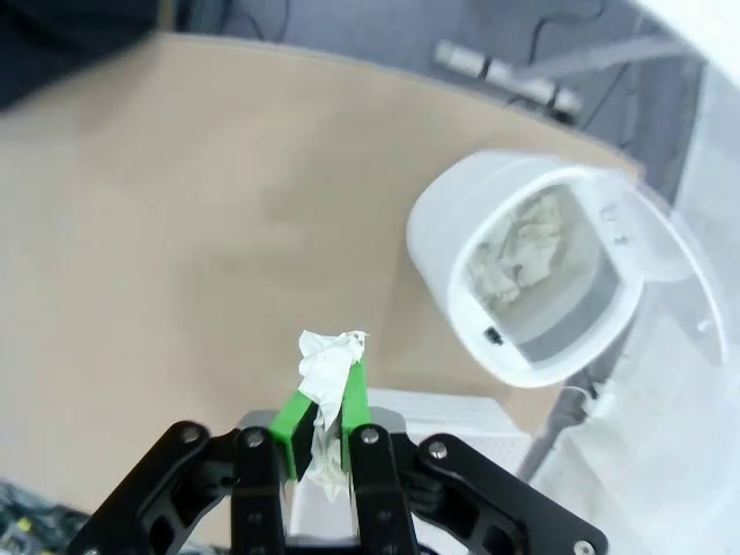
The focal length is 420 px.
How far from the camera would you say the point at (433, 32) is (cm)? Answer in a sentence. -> In camera coordinates, the point at (433, 32) has a depth of 105.8 centimetres.
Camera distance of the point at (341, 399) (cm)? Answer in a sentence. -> The depth of the point at (341, 399) is 13.2 centimetres.
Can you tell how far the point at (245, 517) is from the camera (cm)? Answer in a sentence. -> The z-distance from the camera to the point at (245, 517) is 7.9 centimetres.
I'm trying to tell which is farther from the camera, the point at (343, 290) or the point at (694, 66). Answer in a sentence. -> Measured from the camera, the farther of the point at (343, 290) and the point at (694, 66) is the point at (694, 66).
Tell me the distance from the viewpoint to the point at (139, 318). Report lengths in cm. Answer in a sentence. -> The point at (139, 318) appears at a camera distance of 35.7 centimetres.
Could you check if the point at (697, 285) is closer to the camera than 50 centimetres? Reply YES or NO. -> NO
